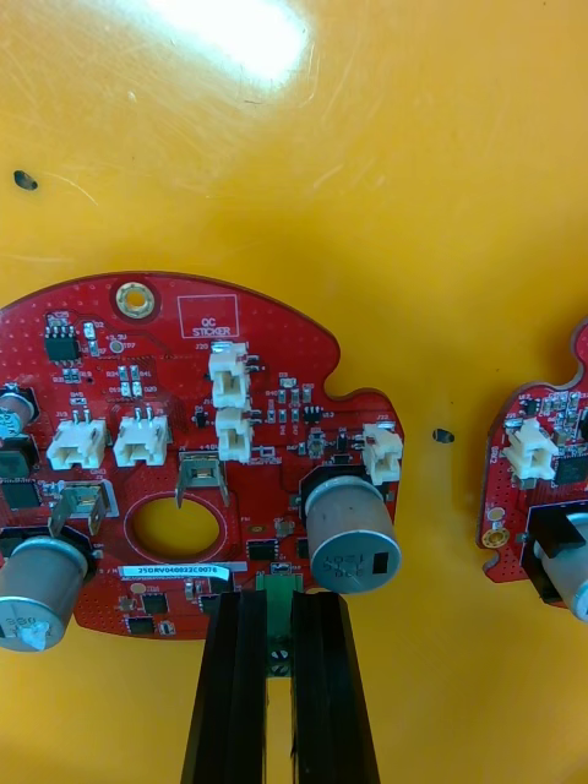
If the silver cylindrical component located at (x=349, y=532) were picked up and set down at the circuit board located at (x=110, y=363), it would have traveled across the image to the left.
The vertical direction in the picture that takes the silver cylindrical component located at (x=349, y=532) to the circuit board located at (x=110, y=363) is up.
